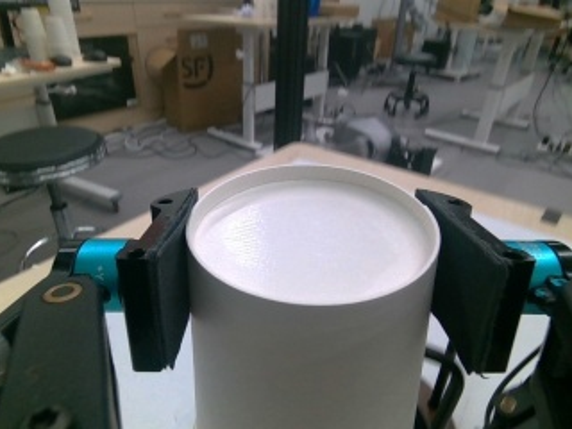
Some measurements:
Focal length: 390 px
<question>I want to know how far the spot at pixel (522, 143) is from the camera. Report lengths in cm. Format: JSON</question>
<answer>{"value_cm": 270}</answer>
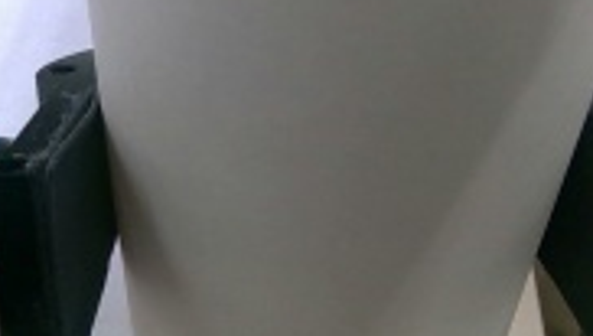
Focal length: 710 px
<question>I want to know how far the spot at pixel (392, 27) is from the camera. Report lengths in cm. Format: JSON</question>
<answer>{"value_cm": 6}</answer>
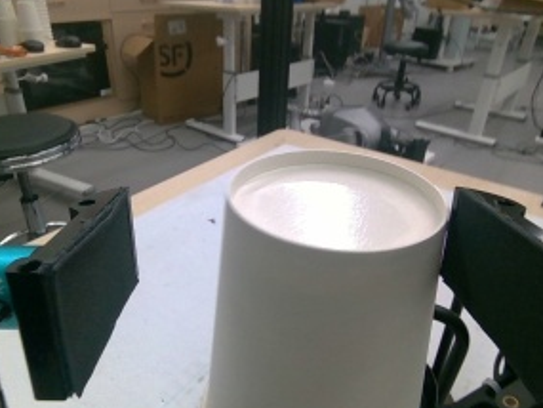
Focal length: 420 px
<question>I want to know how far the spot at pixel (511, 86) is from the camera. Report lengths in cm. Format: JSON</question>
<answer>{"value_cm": 273}</answer>
